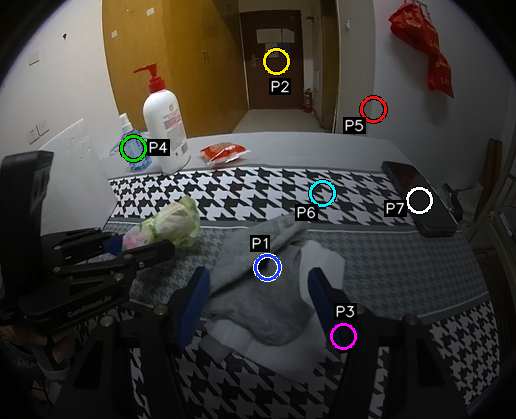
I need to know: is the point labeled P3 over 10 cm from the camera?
No

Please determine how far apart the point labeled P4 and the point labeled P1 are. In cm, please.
Roughly 36 cm

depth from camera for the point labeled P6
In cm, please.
Roughly 25 cm

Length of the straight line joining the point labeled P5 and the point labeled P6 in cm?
Roughly 108 cm

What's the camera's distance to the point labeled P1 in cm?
Roughly 14 cm

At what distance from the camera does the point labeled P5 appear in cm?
Roughly 90 cm

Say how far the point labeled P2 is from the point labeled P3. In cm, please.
Roughly 382 cm

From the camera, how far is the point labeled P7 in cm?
Roughly 21 cm

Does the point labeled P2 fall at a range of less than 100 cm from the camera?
No

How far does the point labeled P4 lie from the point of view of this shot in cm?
Roughly 32 cm

